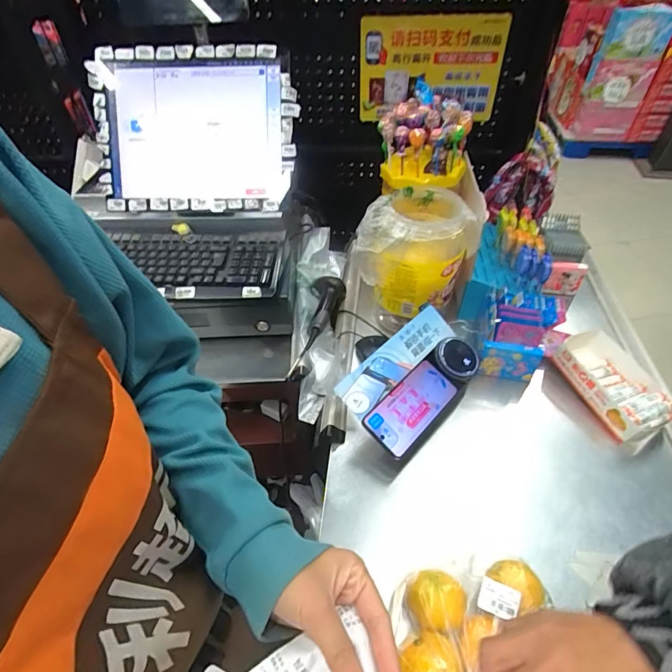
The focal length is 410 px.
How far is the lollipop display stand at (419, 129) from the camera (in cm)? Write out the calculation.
Endpoints: (423, 79), (423, 185)
True size ~ 18.3 cm
Size in pixels = 185 - 79 = 106 px
Distance from the camera = focal length * true size / size in pixels = 410 * 18.3 / 106 = 70.8 cm
